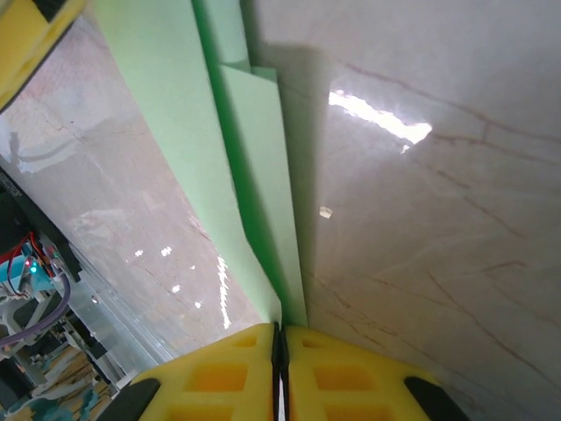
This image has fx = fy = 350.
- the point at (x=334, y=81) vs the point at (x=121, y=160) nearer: point at (x=334, y=81)
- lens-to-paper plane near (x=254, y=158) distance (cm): 6.1
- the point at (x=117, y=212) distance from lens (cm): 14.8
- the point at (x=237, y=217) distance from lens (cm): 7.7
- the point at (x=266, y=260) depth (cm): 7.8
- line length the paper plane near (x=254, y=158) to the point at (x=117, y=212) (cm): 10.9
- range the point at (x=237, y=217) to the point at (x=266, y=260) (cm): 1.2
